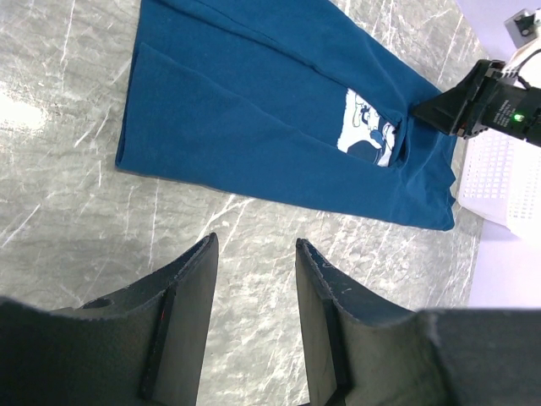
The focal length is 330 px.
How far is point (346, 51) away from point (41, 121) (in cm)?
33.6

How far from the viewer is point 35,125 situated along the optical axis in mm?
228

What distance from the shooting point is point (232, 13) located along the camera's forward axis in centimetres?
30.8

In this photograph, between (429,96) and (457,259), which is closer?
(429,96)

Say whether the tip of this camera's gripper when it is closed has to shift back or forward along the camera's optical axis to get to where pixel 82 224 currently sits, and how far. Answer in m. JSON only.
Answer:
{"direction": "forward", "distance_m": 0.104}

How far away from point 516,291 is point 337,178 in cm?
64.6

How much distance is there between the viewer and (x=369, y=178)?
463 mm

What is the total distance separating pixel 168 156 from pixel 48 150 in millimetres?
87

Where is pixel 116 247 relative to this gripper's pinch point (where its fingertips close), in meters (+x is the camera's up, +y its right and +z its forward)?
(-0.017, -0.120, 0.122)

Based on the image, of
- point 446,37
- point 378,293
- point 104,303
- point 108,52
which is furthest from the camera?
point 446,37

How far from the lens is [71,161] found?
244mm

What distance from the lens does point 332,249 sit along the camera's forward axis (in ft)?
1.47

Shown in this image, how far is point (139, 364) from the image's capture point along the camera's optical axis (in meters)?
0.06

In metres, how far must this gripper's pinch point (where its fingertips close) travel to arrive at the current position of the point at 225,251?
0.20

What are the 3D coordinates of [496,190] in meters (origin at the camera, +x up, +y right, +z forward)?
(0.028, 0.441, 0.635)

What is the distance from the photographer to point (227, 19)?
0.30m

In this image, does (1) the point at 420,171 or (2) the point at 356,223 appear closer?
(2) the point at 356,223

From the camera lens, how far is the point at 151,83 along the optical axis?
0.27m

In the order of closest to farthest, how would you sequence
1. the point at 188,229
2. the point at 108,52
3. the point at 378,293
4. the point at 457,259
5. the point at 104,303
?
1. the point at 104,303
2. the point at 108,52
3. the point at 188,229
4. the point at 378,293
5. the point at 457,259

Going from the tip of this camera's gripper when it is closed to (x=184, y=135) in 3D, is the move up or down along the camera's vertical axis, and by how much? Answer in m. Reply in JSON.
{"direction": "up", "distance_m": 0.079}

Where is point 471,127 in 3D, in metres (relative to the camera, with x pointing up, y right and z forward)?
(0.104, 0.270, 0.438)

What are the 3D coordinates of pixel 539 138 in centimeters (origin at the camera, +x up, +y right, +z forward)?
(8.1, 32.7, 39.6)

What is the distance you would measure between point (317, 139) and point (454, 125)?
8.06 inches

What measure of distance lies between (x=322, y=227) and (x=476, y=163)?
0.45 meters

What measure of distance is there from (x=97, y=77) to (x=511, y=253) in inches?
36.42

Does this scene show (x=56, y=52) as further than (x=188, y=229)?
No

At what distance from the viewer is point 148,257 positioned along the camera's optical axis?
0.29 meters
